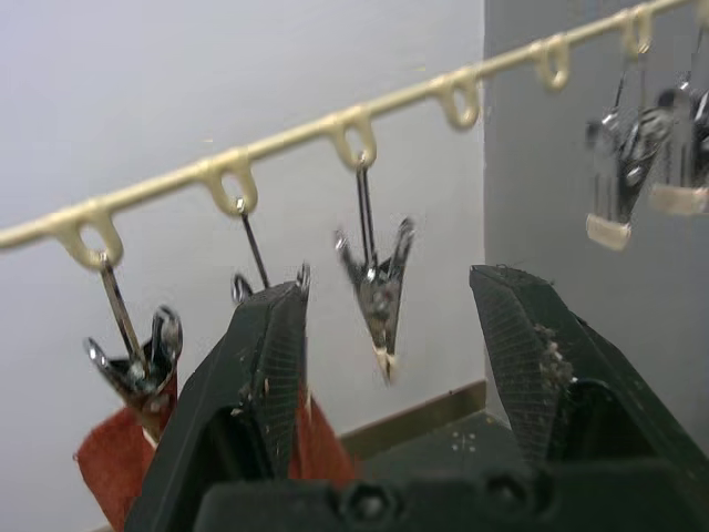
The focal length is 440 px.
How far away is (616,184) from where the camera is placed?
190 mm

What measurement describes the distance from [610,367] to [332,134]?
0.424 ft

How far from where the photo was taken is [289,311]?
92 mm

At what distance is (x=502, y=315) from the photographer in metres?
0.088

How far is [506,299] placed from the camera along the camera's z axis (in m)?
0.085

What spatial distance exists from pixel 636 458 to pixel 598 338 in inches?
0.73

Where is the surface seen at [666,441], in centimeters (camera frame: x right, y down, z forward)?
(4.2, 2.4, 5.9)

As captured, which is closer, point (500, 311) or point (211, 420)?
point (211, 420)

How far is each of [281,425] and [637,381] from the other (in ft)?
0.190

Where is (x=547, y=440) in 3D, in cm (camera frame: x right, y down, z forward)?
(3.1, 2.9, 7.0)

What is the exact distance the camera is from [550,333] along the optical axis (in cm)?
7.2

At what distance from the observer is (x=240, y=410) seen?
0.214ft

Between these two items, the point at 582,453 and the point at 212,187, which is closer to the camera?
the point at 582,453

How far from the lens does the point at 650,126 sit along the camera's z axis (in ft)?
0.577

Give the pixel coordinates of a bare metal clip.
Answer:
(377,290)

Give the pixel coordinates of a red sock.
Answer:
(117,477)

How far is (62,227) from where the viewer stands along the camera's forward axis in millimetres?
148

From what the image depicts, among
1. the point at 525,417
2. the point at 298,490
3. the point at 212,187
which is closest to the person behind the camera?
the point at 298,490

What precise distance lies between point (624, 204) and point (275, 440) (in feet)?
0.615
